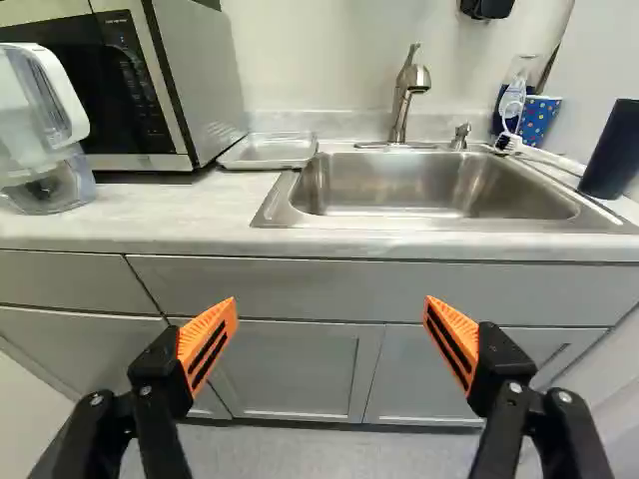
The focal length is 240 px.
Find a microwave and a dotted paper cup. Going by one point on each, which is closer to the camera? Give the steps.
Microwave: at (150, 65), depth ≈ 38.9 cm
Dotted paper cup: at (542, 109), depth ≈ 60.0 cm
Comparison: 38.9 < 60.0
Closer to the camera: microwave
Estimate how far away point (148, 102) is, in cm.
42.2
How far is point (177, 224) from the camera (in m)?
0.392
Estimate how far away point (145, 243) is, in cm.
37.0
